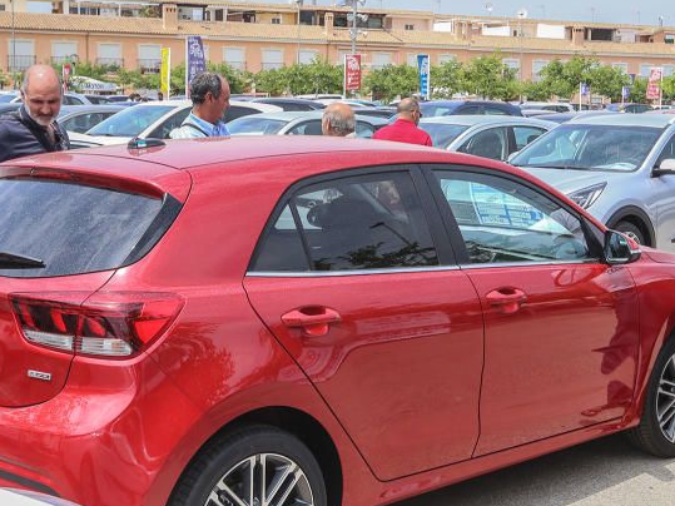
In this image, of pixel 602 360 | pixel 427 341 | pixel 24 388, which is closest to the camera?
pixel 24 388

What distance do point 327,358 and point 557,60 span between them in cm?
7013

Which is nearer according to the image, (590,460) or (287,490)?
(287,490)

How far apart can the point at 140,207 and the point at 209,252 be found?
0.28 meters

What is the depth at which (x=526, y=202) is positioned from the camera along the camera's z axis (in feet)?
16.1

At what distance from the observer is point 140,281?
3.50 metres

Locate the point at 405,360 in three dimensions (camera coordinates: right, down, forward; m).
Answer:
(0.25, 0.39, 4.08)

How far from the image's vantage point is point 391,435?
410cm

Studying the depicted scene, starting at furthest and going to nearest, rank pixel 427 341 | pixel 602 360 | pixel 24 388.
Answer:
1. pixel 602 360
2. pixel 427 341
3. pixel 24 388

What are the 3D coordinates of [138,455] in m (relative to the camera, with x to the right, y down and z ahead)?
(-0.60, 0.61, 3.40)

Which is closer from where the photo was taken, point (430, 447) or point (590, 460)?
point (430, 447)

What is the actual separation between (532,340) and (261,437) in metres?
1.43

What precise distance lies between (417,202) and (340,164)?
40cm

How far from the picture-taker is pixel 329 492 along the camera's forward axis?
4.06 metres

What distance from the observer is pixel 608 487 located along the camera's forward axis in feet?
16.9

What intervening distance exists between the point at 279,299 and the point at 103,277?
60 centimetres

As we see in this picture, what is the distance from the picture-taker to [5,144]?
561 cm

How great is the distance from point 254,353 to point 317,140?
123 centimetres

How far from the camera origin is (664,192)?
10.9 meters

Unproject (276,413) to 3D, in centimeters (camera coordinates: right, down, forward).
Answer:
(-21, 55, 381)

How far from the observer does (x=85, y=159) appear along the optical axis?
13.3 ft

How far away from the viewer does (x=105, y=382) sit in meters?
3.40
